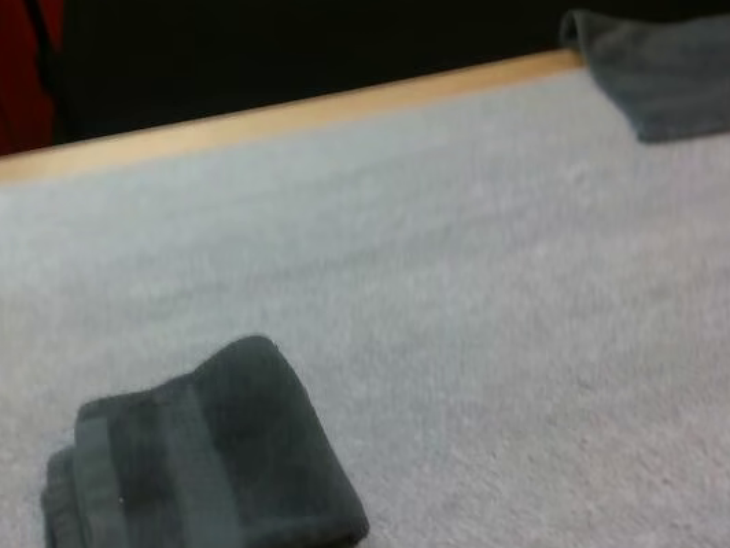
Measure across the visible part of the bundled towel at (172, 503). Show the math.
True size ≈ 15.3 cm
Edges: (49, 534), (338, 462)
Size in pixels = √((338 − 49)² + (534 − 462)²) = 298 px
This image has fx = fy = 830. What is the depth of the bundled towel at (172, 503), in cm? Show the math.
Distance from the camera = focal length × true size ÷ size in pixels = 830 × 15.3 ÷ 298 = 42.6 cm
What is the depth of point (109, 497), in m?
0.43
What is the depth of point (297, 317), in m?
0.52
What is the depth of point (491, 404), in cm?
45.8
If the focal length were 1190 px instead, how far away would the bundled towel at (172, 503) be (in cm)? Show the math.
Distance from the camera = focal length × true size ÷ size in pixels = 1190 × 15.3 ÷ 298 = 61.1 cm
